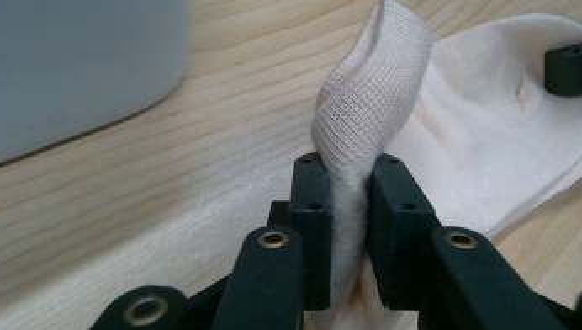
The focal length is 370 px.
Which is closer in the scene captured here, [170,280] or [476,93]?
[170,280]

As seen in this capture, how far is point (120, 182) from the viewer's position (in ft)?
0.409

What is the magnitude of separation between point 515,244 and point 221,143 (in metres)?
0.122

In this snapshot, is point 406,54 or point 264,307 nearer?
point 264,307

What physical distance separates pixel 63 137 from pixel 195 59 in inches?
2.45

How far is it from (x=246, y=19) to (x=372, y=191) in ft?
0.416

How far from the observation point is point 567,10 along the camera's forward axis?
0.855 feet

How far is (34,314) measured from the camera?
0.331 ft

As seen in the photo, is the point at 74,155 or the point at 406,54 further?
the point at 74,155

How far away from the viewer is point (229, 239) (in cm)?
12.1

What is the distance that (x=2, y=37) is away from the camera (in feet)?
0.284

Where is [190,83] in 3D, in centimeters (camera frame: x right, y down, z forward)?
(-4.1, -3.4, 15.3)

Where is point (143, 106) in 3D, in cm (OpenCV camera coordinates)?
(-5.4, -2.1, 13.7)

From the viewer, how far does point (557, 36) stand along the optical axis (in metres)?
0.152

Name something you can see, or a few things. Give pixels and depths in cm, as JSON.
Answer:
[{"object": "sock", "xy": [498, 111], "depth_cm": 16.0}]

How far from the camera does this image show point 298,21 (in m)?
0.190

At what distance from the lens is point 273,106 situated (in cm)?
15.5

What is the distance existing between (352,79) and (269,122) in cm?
6.1
